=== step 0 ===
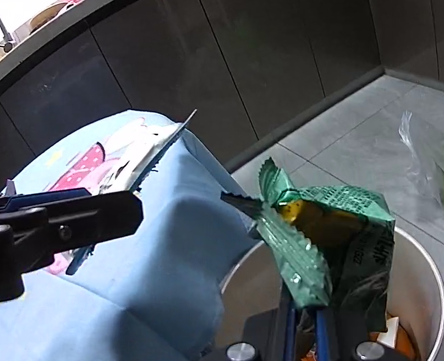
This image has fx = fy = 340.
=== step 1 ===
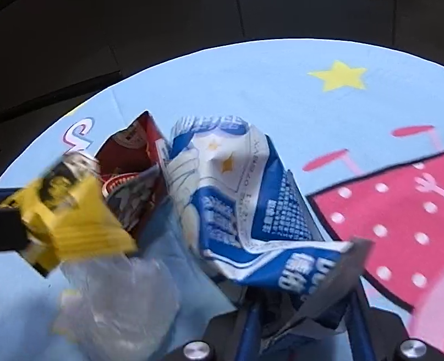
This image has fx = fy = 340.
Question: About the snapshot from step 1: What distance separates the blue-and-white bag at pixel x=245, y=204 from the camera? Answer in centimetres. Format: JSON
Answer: {"value_cm": 12.6}

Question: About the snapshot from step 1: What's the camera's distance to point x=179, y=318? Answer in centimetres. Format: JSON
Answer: {"value_cm": 15.8}

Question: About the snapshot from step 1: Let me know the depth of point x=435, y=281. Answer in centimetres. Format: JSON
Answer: {"value_cm": 12.9}

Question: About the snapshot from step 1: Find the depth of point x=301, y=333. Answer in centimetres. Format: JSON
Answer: {"value_cm": 10.5}

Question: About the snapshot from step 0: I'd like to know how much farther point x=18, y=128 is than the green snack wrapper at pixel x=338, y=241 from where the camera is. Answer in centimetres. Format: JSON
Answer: {"value_cm": 77.0}

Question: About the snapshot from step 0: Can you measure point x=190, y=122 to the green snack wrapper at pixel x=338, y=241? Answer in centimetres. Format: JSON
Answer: {"value_cm": 104.0}

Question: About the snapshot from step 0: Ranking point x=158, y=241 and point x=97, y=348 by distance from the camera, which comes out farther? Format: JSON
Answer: {"value": "point x=158, y=241"}

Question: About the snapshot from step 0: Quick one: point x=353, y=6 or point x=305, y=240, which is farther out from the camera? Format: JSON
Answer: {"value": "point x=353, y=6"}

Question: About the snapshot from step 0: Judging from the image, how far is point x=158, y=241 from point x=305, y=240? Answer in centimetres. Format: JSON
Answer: {"value_cm": 16.2}

